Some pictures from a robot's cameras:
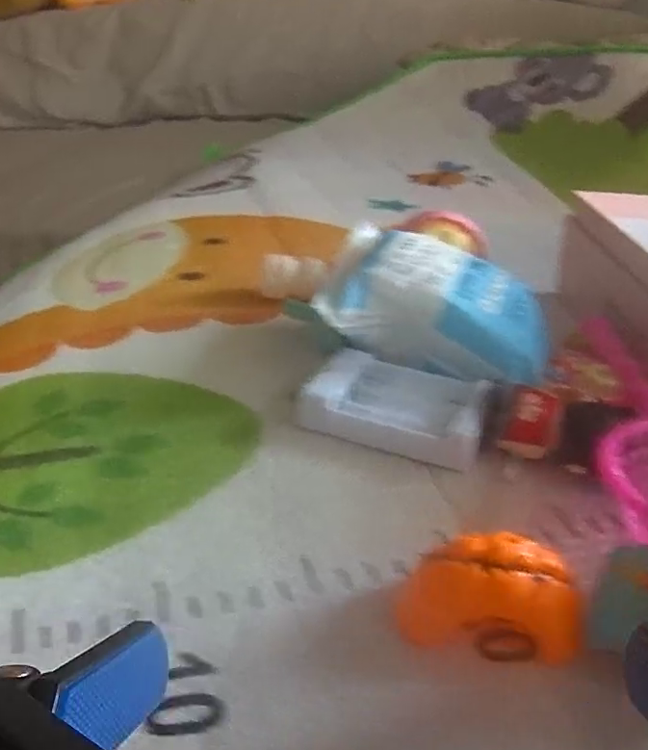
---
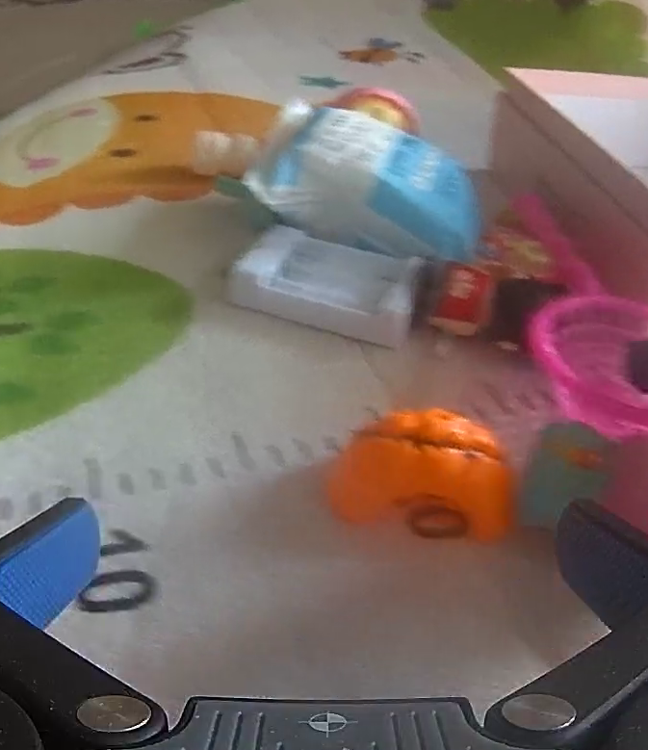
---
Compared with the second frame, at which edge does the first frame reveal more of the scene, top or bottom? top
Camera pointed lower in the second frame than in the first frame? yes
